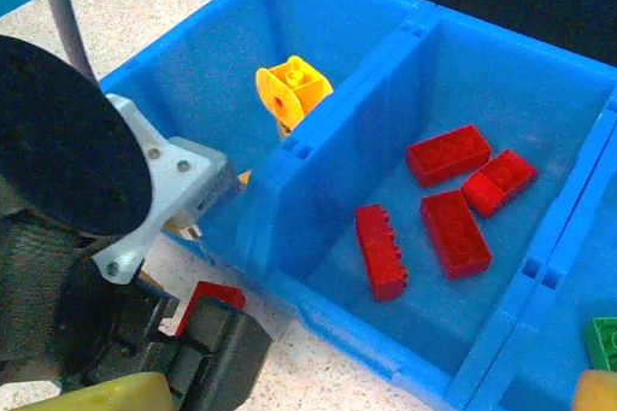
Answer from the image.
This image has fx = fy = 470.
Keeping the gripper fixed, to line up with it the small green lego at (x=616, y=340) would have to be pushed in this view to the left.
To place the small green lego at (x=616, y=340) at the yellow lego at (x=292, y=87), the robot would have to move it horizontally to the left in the image.
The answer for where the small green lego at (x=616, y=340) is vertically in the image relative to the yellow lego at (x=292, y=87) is down.
